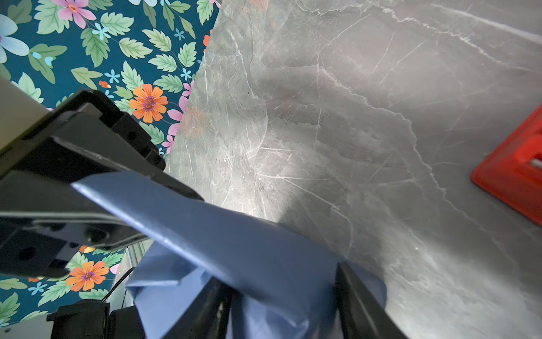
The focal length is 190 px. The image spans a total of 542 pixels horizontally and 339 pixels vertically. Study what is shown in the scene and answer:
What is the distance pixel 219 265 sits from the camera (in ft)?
0.26

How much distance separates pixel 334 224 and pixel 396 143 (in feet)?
0.31

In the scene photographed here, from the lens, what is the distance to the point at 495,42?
0.489 feet

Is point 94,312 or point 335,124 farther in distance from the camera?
point 94,312

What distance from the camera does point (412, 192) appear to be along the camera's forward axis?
162 mm

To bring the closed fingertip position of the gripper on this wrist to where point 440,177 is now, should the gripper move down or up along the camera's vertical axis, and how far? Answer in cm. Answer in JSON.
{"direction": "up", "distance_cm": 4.0}

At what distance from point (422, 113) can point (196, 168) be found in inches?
16.27

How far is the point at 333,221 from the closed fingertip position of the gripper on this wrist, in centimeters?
11.9

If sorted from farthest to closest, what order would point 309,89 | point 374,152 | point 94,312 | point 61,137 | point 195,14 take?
point 195,14 > point 94,312 > point 309,89 > point 374,152 > point 61,137

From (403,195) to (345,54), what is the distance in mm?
172

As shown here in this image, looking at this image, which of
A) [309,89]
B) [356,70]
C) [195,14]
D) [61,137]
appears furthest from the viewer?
[195,14]

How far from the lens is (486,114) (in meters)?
0.14

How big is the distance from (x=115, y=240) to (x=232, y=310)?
9.8 cm

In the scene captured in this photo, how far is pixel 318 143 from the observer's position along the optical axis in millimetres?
234

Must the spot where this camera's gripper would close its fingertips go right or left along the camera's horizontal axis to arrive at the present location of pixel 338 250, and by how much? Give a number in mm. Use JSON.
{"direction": "right", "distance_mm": 55}

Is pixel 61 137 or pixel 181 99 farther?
pixel 181 99

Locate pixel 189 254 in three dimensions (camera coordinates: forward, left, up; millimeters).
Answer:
(79, 40, -36)

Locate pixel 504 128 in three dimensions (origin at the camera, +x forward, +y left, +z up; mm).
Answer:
(135, -158, 24)

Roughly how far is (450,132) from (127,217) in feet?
0.72

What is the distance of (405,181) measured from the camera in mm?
167

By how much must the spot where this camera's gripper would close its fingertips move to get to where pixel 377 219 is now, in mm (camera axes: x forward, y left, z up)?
(80, -87, 2)

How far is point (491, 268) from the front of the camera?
125 mm

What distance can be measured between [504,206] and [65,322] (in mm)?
560

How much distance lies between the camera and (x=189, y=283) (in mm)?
112

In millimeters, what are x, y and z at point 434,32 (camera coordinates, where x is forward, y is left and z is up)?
(179, -142, 117)

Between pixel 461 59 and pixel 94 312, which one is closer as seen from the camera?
pixel 461 59

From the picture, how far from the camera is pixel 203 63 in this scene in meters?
0.55
